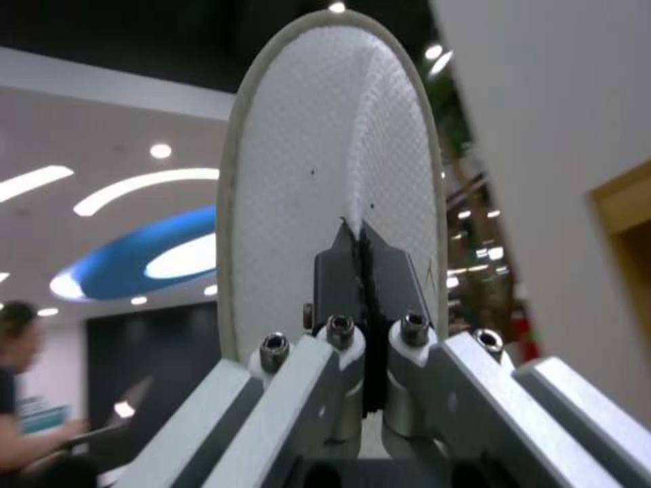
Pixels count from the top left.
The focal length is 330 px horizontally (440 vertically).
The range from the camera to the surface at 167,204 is 4.29m.
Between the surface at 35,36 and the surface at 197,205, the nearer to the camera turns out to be the surface at 35,36.
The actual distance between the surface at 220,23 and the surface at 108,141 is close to 1.41m.
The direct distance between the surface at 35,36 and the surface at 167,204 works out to 1.89m.
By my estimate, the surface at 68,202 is 3.65m from the camera.
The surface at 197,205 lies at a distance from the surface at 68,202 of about 1.43m.
